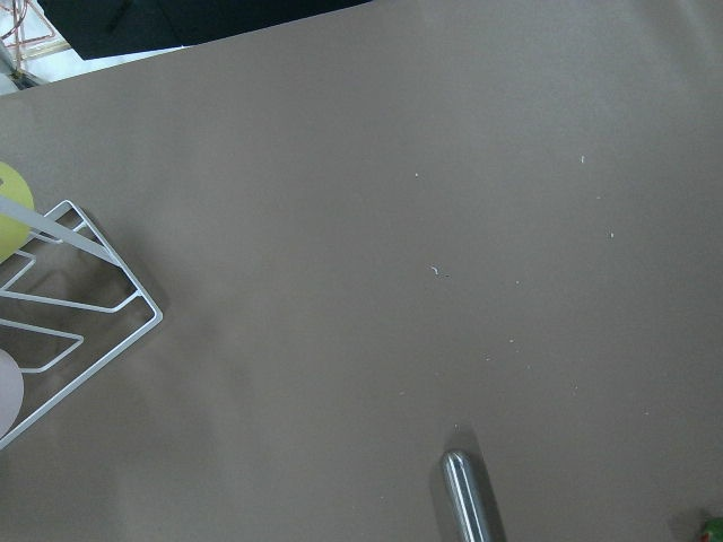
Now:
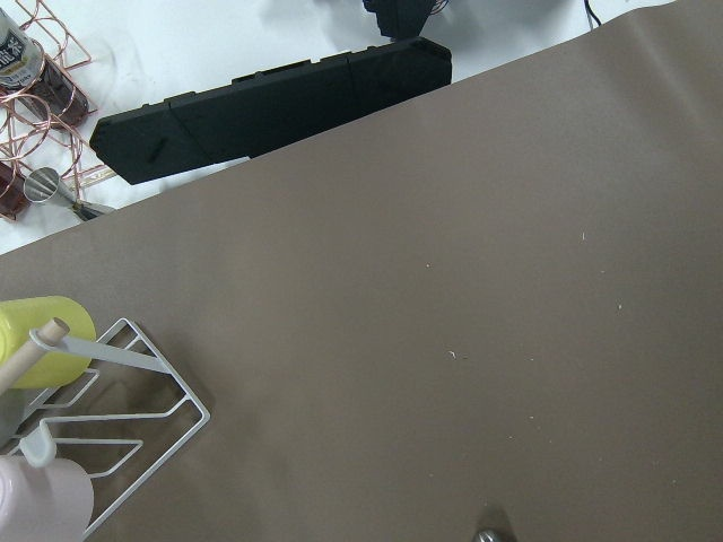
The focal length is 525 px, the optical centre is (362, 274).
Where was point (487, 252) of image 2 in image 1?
[480, 166]
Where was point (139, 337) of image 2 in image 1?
[85, 223]
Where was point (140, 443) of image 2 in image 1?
[81, 339]
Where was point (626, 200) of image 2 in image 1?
[629, 126]
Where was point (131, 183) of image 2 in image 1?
[84, 58]
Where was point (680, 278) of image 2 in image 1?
[675, 211]
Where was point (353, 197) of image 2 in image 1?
[339, 92]
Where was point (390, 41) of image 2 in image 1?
out of view
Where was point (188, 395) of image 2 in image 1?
[139, 291]
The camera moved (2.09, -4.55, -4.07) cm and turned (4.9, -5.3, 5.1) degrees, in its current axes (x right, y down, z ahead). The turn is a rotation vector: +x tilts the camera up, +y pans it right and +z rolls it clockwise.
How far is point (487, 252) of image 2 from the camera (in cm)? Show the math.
In image 1: (480, 166)
Lens distortion: small
Corrected for the turn = (480, 166) rotated by (-4.9, 5.3, -5.1) degrees = (522, 198)
Disparity in y = 198 - 252 = -54 px
Pixels from centre = 198 - 274 = -76 px
Depth = (focal length · move down - pixels from centre · move ahead) / disparity = (525 · (-4.55) - (-76) · (-4.07)) / (-54) = (-2388.75 - 309.32) / (-54) = -2698.07 / (-54) = 50.0 cm
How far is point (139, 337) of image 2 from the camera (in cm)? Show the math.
In image 1: (85, 223)
Lens distortion: small
Corrected for the turn = (85, 223) rotated by (-4.9, 5.3, -5.1) degrees = (144, 291)
Disparity in y = 291 - 337 = -46 px
Pixels from centre = 291 - 274 = 17 px
Depth = (focal length · move down - pixels from centre · move ahead) / disparity = (525 · (-4.55) - 17 · (-4.07)) / (-46) = (-2388.75 - (-69.19)) / (-46) = -2319.56 / (-46) = 50.4 cm
